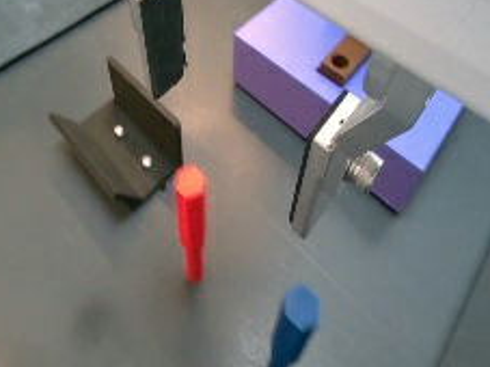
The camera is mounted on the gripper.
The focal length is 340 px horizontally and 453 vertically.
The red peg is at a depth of 23.6 centimetres.
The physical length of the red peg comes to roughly 9.6 centimetres.
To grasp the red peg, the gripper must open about 1.8 centimetres.
